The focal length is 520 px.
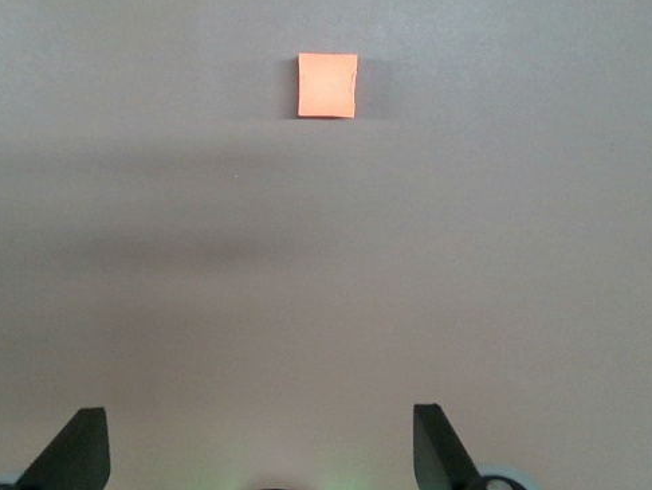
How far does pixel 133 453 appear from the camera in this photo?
0.714 meters

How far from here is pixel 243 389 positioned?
0.685m

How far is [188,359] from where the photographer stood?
0.671 m

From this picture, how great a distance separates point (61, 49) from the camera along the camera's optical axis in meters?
0.553

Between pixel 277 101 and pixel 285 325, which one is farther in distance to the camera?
pixel 285 325

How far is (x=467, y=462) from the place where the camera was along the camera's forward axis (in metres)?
0.120

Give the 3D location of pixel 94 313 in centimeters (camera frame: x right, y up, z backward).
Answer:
(-29.6, -8.7, -65.0)

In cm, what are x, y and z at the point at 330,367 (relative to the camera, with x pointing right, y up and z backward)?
(0.5, -15.6, -67.7)

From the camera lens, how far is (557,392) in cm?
69.0

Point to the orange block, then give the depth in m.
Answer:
[328,83], 0.534 m

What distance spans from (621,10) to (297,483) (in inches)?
27.63

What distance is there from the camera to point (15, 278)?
0.633 m

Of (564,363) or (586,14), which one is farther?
(564,363)

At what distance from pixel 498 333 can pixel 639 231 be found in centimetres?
20.2

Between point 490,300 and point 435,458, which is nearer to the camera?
point 435,458

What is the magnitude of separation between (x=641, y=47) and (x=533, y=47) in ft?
0.379

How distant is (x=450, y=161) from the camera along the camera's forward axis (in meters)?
0.600

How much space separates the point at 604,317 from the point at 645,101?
0.259m
